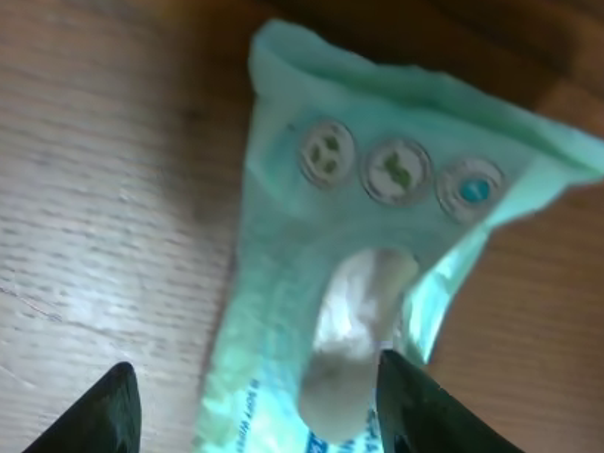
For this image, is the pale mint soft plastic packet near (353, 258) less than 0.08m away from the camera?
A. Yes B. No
B.
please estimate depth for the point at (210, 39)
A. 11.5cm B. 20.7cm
A.
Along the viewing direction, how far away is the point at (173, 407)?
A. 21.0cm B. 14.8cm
B.
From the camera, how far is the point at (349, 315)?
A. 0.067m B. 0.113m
B.
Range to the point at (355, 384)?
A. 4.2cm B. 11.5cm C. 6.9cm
B.
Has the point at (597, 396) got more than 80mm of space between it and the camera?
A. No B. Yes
B.
